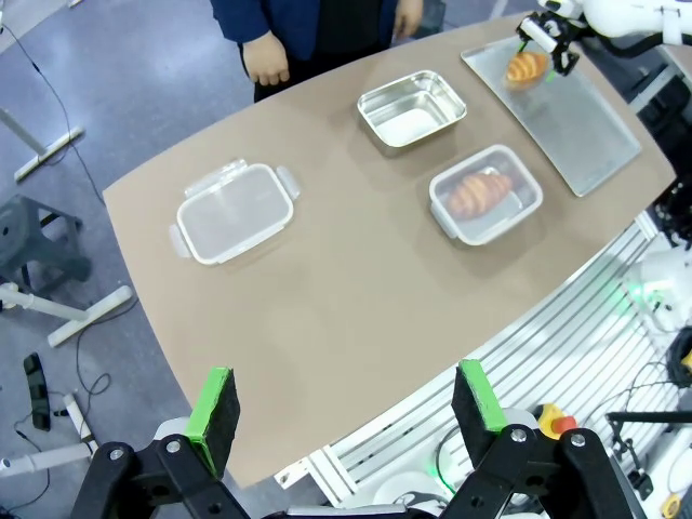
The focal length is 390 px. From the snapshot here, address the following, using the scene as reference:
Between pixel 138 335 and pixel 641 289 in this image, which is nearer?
pixel 641 289

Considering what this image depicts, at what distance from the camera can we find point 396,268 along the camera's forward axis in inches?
25.15

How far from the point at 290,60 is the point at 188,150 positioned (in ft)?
1.065

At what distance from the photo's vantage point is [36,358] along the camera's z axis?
4.564 ft

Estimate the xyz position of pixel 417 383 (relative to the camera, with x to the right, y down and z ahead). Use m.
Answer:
(0.114, 0.186, 0.593)

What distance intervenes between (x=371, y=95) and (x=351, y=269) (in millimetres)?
320

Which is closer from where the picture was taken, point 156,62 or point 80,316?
point 80,316

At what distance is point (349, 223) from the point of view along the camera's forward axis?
65.6cm

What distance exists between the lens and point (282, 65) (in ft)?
2.329

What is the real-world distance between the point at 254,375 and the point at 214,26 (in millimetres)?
2152

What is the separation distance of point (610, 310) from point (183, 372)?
2.990 ft

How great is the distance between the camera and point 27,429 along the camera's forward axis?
51.39 inches

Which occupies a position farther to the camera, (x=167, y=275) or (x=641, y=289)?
(x=641, y=289)

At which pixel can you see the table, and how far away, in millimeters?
[325,314], 616 millimeters

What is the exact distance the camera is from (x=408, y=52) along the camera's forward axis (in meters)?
0.767

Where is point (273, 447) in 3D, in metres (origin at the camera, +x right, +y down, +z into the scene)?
(-0.113, 0.283, 0.560)

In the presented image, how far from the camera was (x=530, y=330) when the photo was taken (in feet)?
2.478

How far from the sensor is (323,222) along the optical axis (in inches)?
25.75
